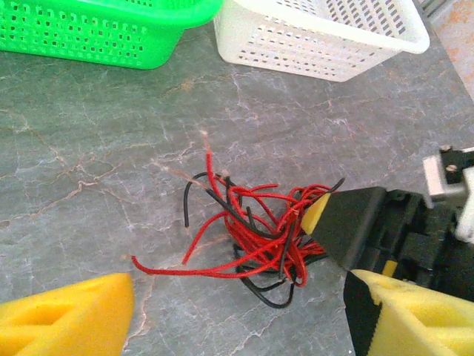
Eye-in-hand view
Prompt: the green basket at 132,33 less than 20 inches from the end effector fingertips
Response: Yes.

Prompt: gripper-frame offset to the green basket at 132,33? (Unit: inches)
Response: Left 3.4 inches, up 3.0 inches and forward 7.7 inches.

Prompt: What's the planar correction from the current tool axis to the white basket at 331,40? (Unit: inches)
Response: Right 3.8 inches and up 2.8 inches.

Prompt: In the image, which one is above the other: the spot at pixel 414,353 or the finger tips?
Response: The finger tips.

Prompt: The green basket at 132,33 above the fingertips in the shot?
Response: Yes.

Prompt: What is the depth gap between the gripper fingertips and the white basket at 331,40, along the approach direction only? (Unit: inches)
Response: 10.5 inches.

